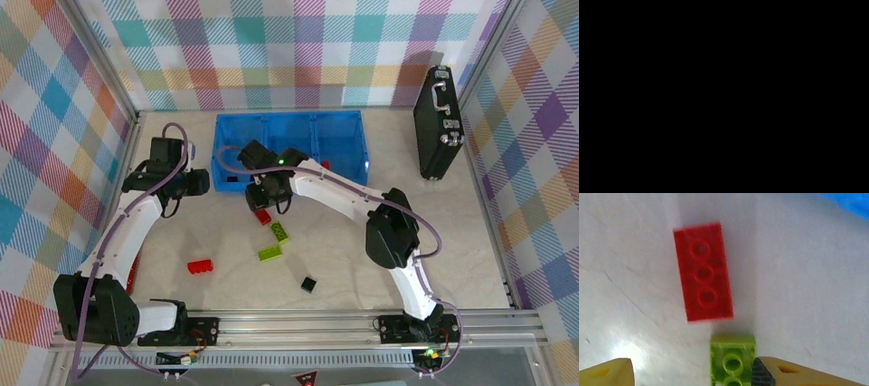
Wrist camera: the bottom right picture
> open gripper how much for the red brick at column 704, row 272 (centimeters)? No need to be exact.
Close to 3 centimeters.
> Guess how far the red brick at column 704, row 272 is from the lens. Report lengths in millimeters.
Somewhere near 183 millimeters.
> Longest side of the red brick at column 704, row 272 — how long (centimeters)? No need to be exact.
Best guess, 6 centimeters.
